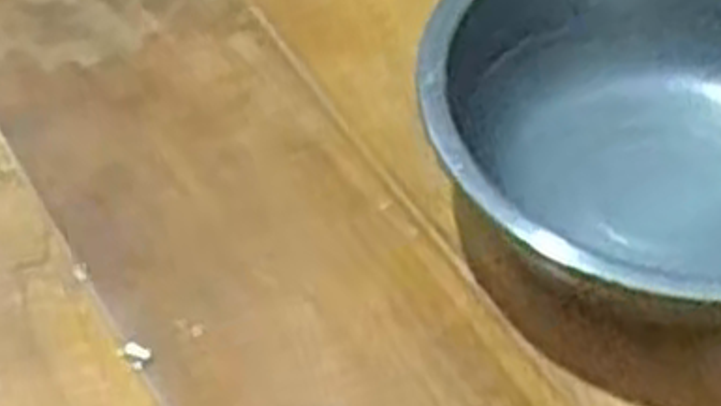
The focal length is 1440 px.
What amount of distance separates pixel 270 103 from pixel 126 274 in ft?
0.399

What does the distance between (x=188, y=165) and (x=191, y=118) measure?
0.028 meters

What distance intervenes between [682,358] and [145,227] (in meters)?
0.241

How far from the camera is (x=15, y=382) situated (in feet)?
2.012

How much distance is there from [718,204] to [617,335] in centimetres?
7.7

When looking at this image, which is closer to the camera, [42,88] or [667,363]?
[667,363]

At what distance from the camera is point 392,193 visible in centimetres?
66.4

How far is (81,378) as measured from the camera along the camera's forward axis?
0.615 m

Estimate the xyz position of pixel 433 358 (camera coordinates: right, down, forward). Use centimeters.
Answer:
(3.0, 6.5, 61.6)

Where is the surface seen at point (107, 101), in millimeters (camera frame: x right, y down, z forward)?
(-125, -50, 705)

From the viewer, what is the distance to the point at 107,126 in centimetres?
69.7

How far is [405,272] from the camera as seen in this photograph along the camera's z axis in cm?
64.3

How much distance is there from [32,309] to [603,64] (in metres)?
0.277

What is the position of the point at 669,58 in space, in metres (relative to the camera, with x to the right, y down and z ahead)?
(0.134, -0.063, 0.647)

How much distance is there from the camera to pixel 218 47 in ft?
2.385

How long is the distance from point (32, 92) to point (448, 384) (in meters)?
0.257

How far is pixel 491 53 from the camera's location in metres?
0.660

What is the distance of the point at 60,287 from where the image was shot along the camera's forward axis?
2.104 ft

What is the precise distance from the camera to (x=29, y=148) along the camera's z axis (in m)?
0.682
